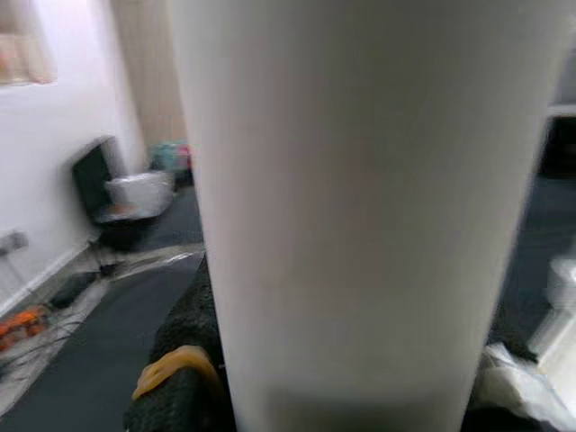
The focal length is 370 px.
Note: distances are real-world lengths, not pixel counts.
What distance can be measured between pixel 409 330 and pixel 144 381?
0.153ft

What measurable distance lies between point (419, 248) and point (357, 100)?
22mm

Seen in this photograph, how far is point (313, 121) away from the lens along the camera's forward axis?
4.5cm

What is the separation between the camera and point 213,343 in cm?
6.5

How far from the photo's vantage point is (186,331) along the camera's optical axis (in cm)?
6.5

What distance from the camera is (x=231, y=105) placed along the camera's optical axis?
4.8 cm

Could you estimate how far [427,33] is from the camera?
0.132 feet

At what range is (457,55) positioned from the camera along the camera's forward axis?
0.041 metres

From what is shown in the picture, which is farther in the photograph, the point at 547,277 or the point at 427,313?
the point at 547,277

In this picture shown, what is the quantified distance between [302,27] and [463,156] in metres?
0.025

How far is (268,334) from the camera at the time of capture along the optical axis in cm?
6.0

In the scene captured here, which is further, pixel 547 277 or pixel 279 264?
pixel 547 277

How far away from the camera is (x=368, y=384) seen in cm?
6.1

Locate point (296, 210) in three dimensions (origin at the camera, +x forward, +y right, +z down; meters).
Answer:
(0.050, 0.001, 0.000)

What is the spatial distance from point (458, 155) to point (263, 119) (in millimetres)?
25

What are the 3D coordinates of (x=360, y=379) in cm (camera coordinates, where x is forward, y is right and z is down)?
(6.1, 1.2, 2.9)

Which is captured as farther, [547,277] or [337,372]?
[547,277]

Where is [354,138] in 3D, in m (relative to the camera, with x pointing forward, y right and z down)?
(0.045, 0.008, -0.009)

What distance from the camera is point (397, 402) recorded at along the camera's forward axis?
63mm

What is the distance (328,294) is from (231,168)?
24mm
